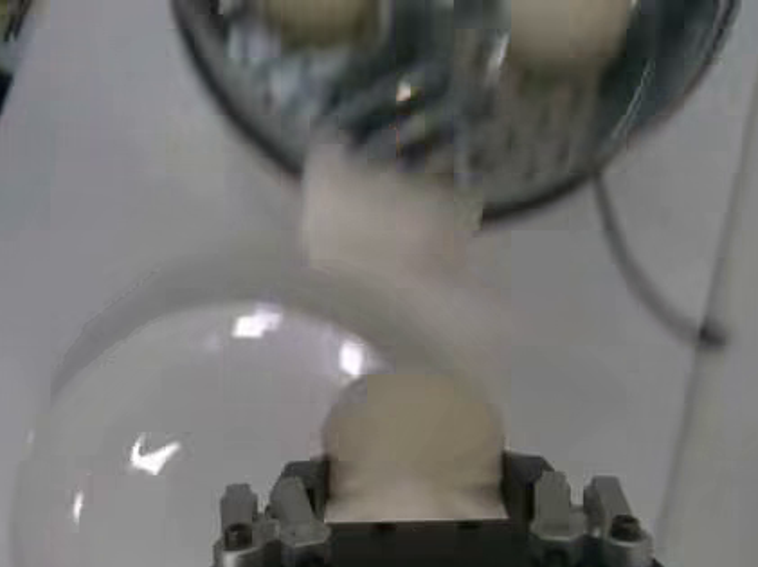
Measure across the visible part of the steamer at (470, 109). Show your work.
Real span ~ 23.1 cm
Endpoints: (222, 109), (676, 109)
Span in pixels = 676 - 222 = 454 px
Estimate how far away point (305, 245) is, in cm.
28.2
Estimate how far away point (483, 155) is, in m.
0.343
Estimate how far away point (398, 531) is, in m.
0.170
